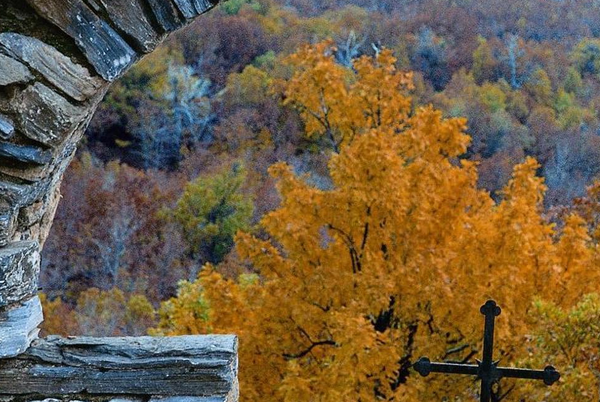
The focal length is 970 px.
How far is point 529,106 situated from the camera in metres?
22.4

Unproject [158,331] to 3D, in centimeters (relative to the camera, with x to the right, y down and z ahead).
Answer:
(-127, 119, 898)

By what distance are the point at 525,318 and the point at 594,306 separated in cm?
90

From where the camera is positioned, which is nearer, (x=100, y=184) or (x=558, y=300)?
(x=558, y=300)

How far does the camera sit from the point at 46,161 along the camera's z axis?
12.1ft

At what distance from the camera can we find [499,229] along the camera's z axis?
23.7 ft

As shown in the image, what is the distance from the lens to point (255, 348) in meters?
7.65

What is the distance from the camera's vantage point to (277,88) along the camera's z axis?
62.6 feet

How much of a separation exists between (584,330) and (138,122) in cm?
1763

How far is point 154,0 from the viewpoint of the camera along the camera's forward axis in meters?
3.55

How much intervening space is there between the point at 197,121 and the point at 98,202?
4.82m

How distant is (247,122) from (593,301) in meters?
16.8

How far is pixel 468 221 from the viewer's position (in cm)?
729

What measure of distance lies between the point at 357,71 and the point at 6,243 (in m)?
4.95

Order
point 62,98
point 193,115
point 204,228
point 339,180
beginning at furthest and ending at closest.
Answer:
point 193,115 → point 204,228 → point 339,180 → point 62,98

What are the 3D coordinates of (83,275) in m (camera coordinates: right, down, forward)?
(-4.12, 1.44, 19.15)

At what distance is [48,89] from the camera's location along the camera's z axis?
11.8 ft

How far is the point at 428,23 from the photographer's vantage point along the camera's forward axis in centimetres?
2646

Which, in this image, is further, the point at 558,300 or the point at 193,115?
the point at 193,115

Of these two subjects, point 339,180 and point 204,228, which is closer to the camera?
point 339,180

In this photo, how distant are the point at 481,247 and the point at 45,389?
4140mm

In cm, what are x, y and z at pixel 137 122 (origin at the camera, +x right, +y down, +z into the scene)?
(-377, -182, 2333)

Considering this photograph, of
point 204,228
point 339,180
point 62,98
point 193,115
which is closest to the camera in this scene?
point 62,98
